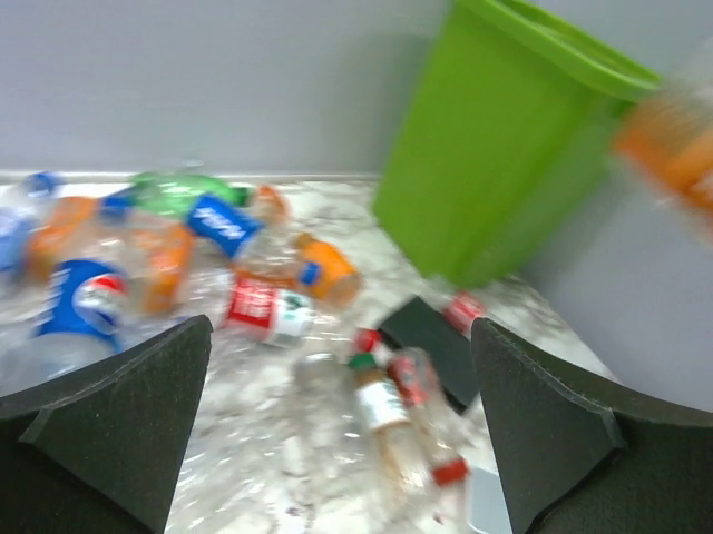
[INFO] camera distance difference the spot at pixel (605, 323) vs the spot at pixel (253, 306): 31.7cm.
[INFO] closer: the spot at pixel (545, 453) or the spot at pixel (601, 79): The spot at pixel (545, 453).
[INFO] estimated depth of the spot at pixel (560, 396): 8.3cm.
[INFO] true distance the spot at pixel (601, 79) to the spot at pixel (545, 453): 48.4cm.
[INFO] range to the spot at pixel (445, 145): 65.4cm.
[INFO] depth reading for the spot at pixel (353, 466): 44.8cm.
[INFO] Euclidean the spot at pixel (253, 306)–the spot at pixel (605, 323): 63.9cm.
